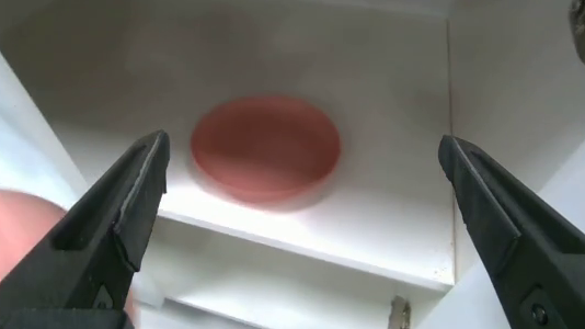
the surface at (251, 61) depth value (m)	0.590
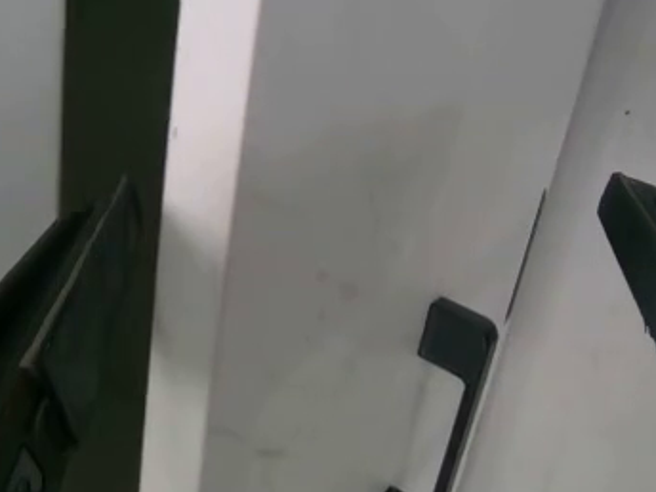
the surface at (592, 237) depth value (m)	0.622
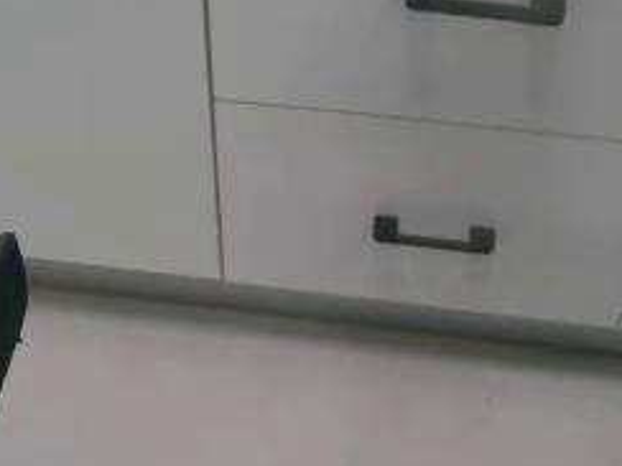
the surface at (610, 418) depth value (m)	0.879
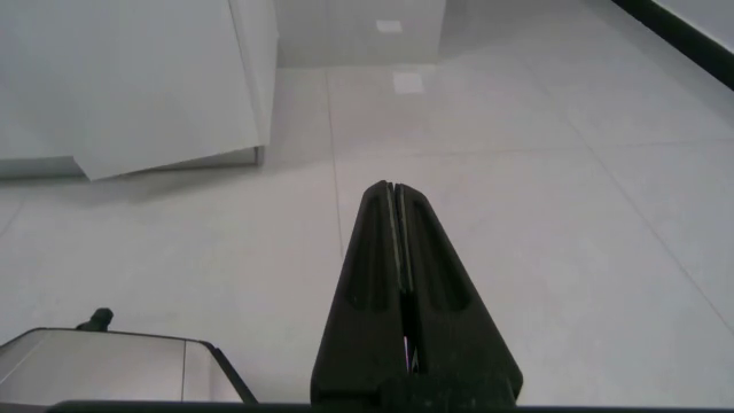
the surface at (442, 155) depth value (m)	1.084
